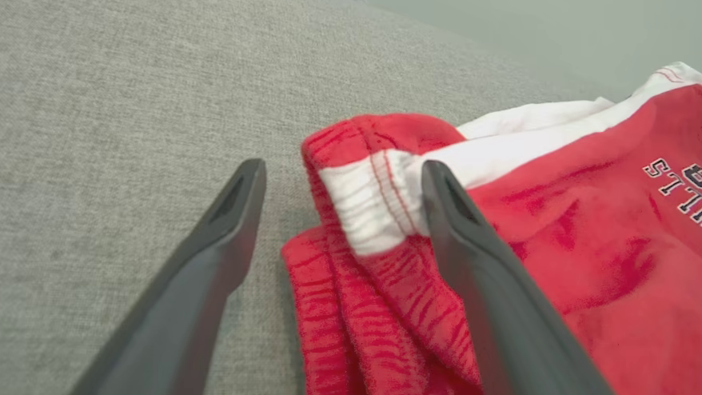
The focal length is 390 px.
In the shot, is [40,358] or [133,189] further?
[133,189]

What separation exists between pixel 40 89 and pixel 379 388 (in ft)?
0.45

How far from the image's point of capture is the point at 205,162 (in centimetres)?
12.9

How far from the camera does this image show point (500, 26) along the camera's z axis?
24.98 inches

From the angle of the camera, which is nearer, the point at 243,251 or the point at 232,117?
the point at 243,251

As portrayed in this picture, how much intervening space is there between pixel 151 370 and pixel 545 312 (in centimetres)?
6.3

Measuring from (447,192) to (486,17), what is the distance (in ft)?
2.07

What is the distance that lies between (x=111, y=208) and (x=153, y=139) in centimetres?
2.9

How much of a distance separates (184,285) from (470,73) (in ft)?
0.79

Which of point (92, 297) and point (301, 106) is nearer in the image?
point (92, 297)

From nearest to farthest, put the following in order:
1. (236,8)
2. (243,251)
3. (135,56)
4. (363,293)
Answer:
(243,251)
(363,293)
(135,56)
(236,8)

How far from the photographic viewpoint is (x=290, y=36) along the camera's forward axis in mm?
195

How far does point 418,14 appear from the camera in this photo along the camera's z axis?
0.59 m

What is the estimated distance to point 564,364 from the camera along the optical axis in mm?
60

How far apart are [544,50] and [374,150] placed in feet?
2.40

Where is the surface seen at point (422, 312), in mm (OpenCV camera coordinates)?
(18, 29, 105)

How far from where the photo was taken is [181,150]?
0.13 metres

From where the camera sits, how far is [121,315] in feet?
0.32

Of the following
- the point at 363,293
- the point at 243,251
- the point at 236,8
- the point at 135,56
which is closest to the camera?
the point at 243,251

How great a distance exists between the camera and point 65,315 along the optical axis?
91mm

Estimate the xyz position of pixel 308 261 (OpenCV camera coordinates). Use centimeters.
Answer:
(-1.2, 1.8, 11.4)

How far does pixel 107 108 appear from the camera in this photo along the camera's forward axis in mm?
125

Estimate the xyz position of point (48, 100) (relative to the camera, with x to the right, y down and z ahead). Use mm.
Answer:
(-98, -31, 117)
